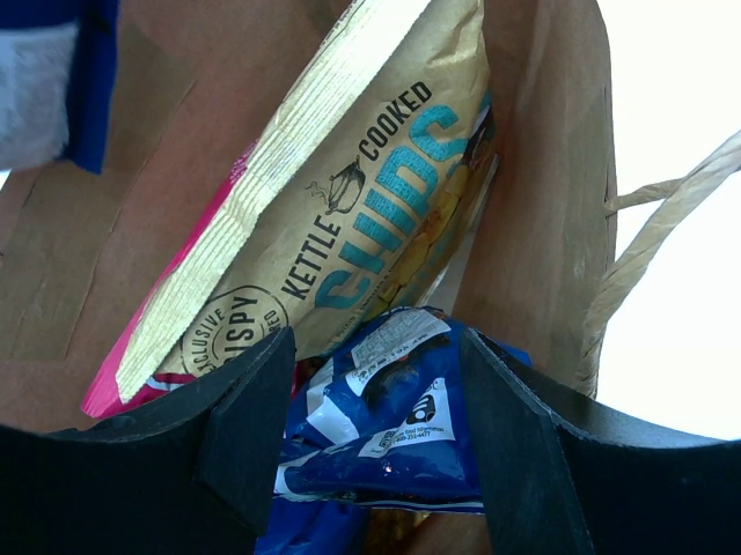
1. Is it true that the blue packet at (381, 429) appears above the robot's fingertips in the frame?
no
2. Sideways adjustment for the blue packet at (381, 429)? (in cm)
0.2 to the right
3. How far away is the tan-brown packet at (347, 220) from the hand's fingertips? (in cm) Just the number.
5.7
